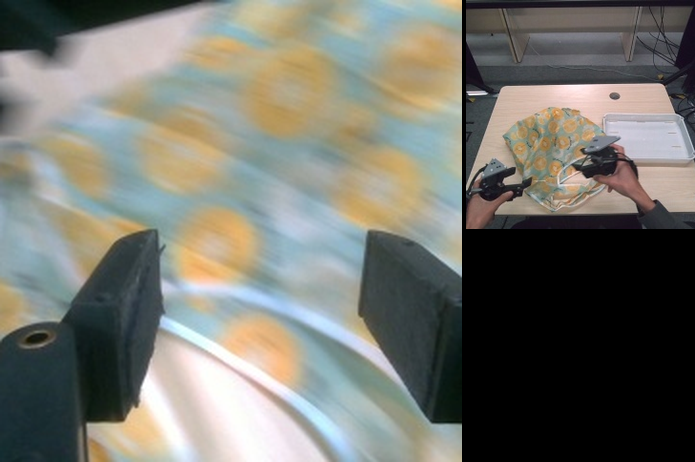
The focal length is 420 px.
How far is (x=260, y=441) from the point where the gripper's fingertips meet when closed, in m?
0.12

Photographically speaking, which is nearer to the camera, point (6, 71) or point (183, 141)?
point (183, 141)

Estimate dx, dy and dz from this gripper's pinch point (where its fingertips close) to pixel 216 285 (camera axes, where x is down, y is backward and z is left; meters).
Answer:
(0.025, -0.131, 0.015)

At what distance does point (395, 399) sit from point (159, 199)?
0.18m

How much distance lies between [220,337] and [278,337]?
1.22 inches

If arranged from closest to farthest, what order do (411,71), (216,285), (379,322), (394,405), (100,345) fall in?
(100,345), (379,322), (394,405), (216,285), (411,71)

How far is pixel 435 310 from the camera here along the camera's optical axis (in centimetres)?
7.4

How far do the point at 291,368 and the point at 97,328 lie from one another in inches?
6.60

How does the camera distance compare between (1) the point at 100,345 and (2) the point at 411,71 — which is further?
(2) the point at 411,71

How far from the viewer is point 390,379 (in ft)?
0.69

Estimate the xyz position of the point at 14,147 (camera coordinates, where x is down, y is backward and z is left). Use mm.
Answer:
(-63, -310, 163)

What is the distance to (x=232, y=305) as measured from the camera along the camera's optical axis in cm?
23.7

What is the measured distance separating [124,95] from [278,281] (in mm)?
213

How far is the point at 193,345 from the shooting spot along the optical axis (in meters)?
0.22

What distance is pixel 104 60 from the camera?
14.96 inches

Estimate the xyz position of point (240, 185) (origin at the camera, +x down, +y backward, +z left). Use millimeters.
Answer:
(-31, -285, -6)

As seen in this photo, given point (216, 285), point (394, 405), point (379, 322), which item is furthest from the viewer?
point (216, 285)

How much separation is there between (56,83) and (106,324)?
348 mm

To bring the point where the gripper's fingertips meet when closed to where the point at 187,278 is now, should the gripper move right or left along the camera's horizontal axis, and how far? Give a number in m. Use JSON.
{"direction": "left", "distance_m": 0.032}

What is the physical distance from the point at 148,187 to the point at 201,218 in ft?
0.15

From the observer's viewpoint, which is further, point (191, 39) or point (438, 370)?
point (191, 39)

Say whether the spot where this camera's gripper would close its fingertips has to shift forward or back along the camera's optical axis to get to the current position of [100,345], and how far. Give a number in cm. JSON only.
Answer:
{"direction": "back", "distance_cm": 4.5}

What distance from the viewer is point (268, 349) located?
222 millimetres

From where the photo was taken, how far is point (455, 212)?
9.94 inches

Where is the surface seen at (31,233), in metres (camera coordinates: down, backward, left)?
(0.002, -0.264, 0.127)

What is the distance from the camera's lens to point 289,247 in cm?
25.2

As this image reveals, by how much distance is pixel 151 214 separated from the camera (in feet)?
0.90
